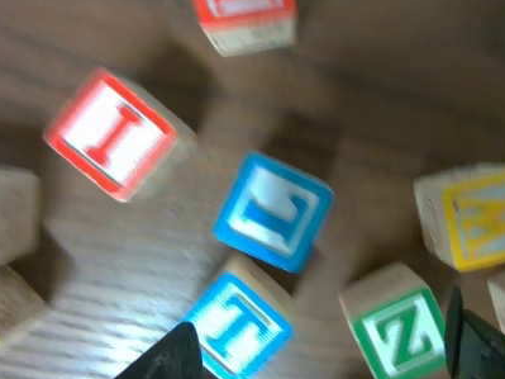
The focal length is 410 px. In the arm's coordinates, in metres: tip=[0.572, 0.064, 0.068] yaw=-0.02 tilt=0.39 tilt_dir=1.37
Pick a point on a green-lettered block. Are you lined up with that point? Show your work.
Green-lettered block: pixel (390, 306)
Spot straight below the gripper: (301, 279)
Offset right in the image ~ 0.029 m
Offset up in the image ~ -0.002 m
Image right, in the arm's axes = (cos(yaw), sin(yaw)) = (cos(-0.02), sin(-0.02)) = (1.000, -0.020)
Image up, in the arm's axes = (-sin(yaw), cos(yaw)) = (0.020, 1.000)
Move = offset right * image right + offset up * image up = 0.029 * (1.000, -0.020) + (-0.002) * (0.020, 1.000) = (0.029, -0.003) m
New position = tip + move = (0.572, 0.064) + (0.029, -0.003) = (0.601, 0.061) m
Distance to move = sqrt(0.029**2 + (-0.003)**2) = 0.029 m
Lined up (within 0.02 m)? 0.029 >= 0.02, so no
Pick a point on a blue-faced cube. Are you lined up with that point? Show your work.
Blue-faced cube: pixel (275, 211)
Spot straight below the gripper: (301, 279)
Offset right in the image ~ -0.010 m
Offset up in the image ~ 0.030 m
Image right, in the arm's axes = (cos(yaw), sin(yaw)) = (cos(-0.02), sin(-0.02)) = (1.000, -0.020)
Image up, in the arm's axes = (-sin(yaw), cos(yaw)) = (0.020, 1.000)
Move = offset right * image right + offset up * image up = -0.010 * (1.000, -0.020) + 0.030 * (0.020, 1.000) = (-0.009, 0.030) m
New position = tip + move = (0.572, 0.064) + (-0.009, 0.030) = (0.563, 0.094) m
Distance to move = sqrt((-0.009)**2 + 0.030**2) = 0.031 m
Lined up (within 0.02 m)? 0.031 >= 0.02, so no
